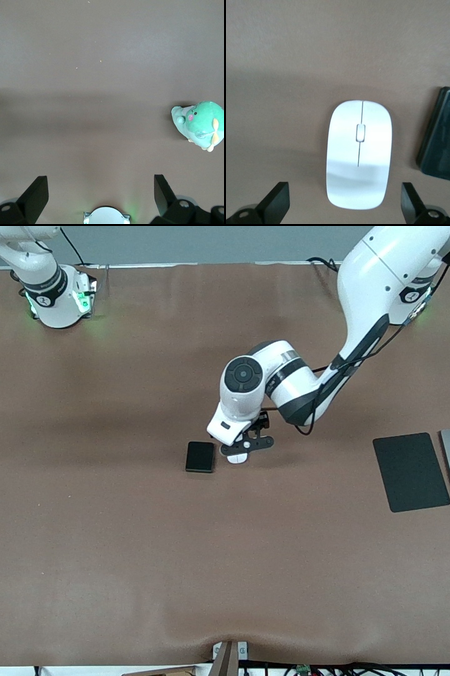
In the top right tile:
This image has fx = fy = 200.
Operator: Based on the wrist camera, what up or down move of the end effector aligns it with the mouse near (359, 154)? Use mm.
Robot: Up 36 millimeters.
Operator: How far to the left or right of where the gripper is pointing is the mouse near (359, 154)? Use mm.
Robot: Right 12 millimeters.
